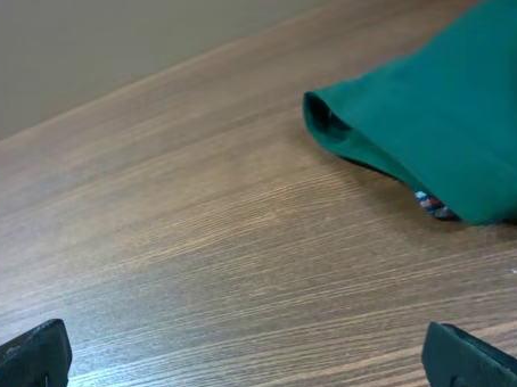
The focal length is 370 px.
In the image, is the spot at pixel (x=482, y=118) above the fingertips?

Yep.

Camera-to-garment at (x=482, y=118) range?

0.224 metres.

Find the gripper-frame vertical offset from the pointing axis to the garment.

Up 0.025 metres.

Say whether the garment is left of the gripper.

Nope.

